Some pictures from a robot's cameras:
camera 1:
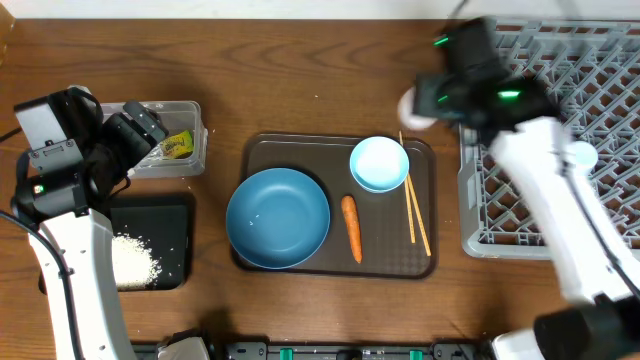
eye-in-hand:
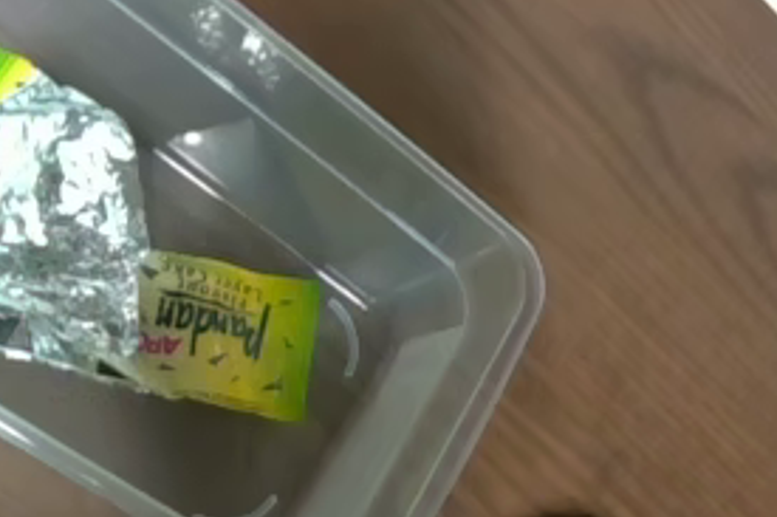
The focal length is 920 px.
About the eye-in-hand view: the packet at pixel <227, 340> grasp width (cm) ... 6
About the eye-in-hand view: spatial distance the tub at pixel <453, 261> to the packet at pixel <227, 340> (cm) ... 9
